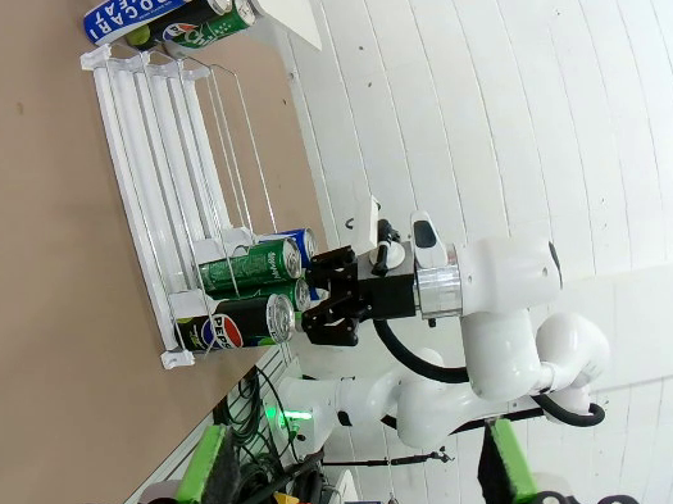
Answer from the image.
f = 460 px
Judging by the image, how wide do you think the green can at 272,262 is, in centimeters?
4.2 centimeters
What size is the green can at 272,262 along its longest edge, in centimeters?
12.9 centimeters
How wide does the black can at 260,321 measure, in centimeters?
5.0 centimeters
